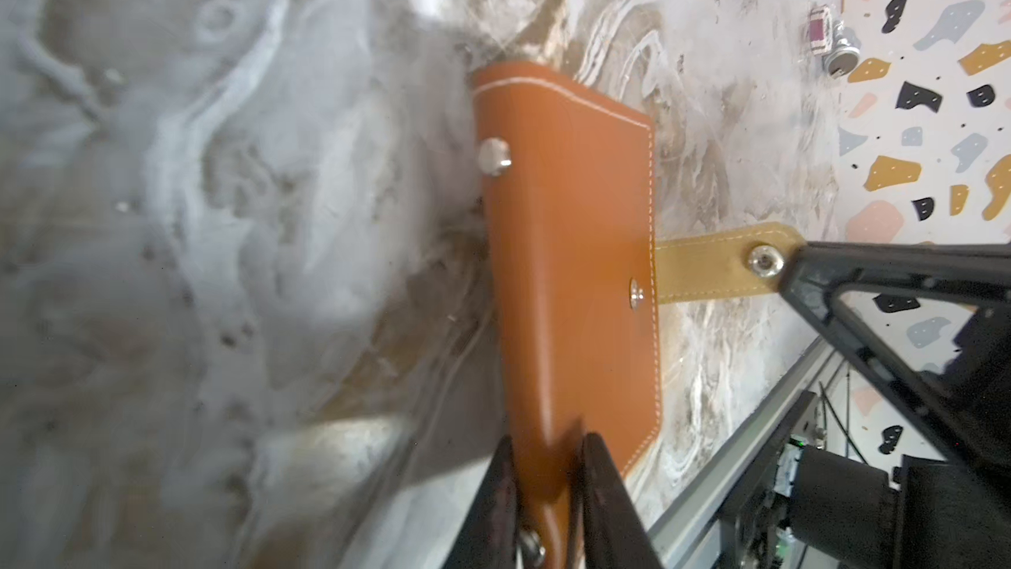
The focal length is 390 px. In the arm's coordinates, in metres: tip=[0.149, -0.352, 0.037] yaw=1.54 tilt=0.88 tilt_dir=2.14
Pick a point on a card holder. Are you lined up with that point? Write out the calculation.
Card holder: pixel (567, 245)
Where the gripper would land if lowered straight down: (479, 425)
Gap right in the image: about -0.003 m
Gap up in the image: about 0.049 m
Image right, in the arm's axes = (cos(yaw), sin(yaw)) = (cos(1.54), sin(1.54)) = (0.031, 1.000)
Image up, in the arm's axes = (-sin(yaw), cos(yaw)) = (-1.000, 0.031)
Move = gap right * image right + gap up * image up = -0.003 * (0.031, 1.000) + 0.049 * (-1.000, 0.031) = (-0.049, -0.001) m
New position = tip + move = (0.149, -0.352) + (-0.049, -0.001) = (0.100, -0.353) m
Distance to move = sqrt((-0.049)^2 + (-0.001)^2) = 0.049 m
Lined up (within 0.02 m)? 0.049 >= 0.02, so no
